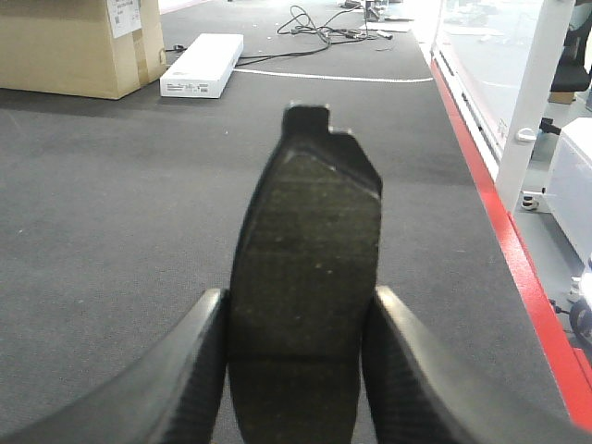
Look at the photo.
the belt located at 121,204 range from camera	25 inches
the spot at pixel 137,273 depth	20 inches
range to the spot at pixel 504,401	3 inches
